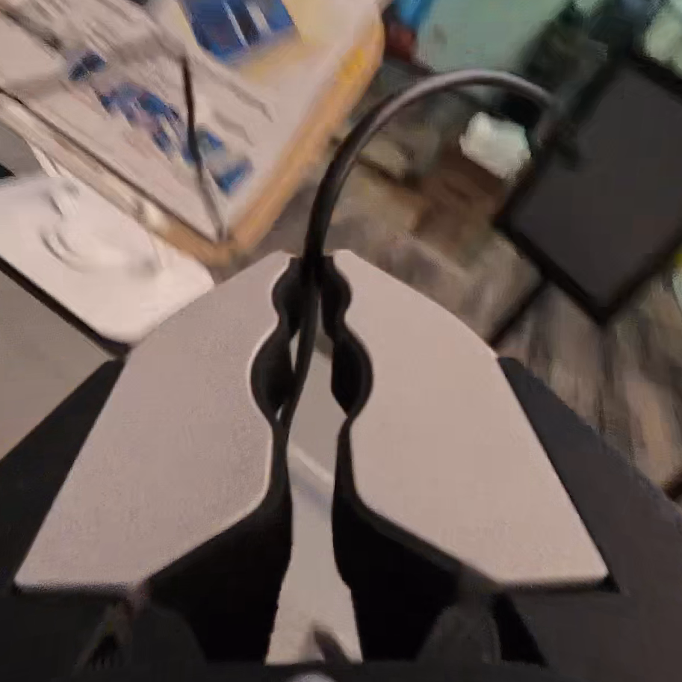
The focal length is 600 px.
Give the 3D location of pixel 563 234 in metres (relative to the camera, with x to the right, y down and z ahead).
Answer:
(0.316, -0.158, 0.861)

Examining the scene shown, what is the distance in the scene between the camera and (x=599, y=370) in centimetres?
280.1

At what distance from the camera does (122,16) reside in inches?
16.81

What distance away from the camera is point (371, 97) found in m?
4.823

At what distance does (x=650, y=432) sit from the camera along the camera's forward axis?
257.0 cm

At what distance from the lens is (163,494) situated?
2.95 inches

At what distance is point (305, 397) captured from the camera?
587mm

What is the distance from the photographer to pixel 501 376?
9.5 centimetres

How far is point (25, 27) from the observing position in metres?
0.440

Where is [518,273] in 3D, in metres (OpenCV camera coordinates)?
(0.958, -0.388, 3.288)

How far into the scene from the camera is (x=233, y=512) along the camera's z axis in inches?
2.87

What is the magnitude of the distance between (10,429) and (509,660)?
0.429m

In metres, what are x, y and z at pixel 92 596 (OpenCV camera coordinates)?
(-0.026, 0.026, 0.065)
